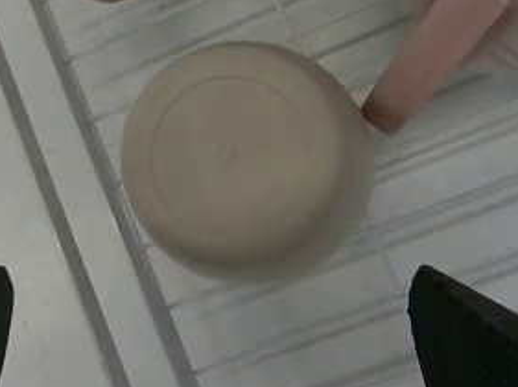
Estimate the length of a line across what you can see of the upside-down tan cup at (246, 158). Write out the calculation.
Real size ≈ 5.7 cm
Opposite edges: (246, 41), (246, 281)
Apparent size = 281 - 41 = 240 px
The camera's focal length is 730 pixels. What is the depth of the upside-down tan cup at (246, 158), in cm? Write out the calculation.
Distance = focal length × real size / apparent size = 730 × 5.7 / 240 = 17.3 cm
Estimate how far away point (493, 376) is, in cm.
10.4
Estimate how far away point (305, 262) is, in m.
0.178
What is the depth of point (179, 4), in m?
0.324
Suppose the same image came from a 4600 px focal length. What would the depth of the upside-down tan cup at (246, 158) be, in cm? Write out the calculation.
Distance = focal length × real size / apparent size = 4600 × 5.7 / 240 = 109.2 cm
